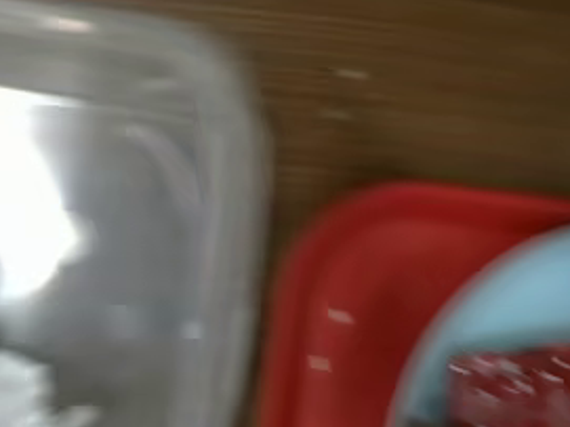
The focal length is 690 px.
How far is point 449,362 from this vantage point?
0.251 metres

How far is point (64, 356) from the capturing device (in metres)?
0.258

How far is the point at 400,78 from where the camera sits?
0.258 metres

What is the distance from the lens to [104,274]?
0.257m

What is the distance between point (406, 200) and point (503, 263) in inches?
1.72

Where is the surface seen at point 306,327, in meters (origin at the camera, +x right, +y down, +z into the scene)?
(0.008, 0.042, 0.256)

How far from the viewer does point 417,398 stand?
25.3cm

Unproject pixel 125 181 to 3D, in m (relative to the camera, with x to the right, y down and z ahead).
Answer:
(-0.059, -0.012, 0.256)

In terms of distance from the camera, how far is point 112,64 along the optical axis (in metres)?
0.256

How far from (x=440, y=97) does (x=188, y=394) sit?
14.6 cm

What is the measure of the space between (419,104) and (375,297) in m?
0.076

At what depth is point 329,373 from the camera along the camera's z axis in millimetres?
260

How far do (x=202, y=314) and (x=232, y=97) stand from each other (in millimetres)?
81

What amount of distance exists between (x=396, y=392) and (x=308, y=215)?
0.075 m

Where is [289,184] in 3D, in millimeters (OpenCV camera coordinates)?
(2, -11, 259)

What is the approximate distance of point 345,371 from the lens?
0.260 meters

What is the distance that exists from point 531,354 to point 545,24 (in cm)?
12.7

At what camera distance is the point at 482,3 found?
10.14 inches
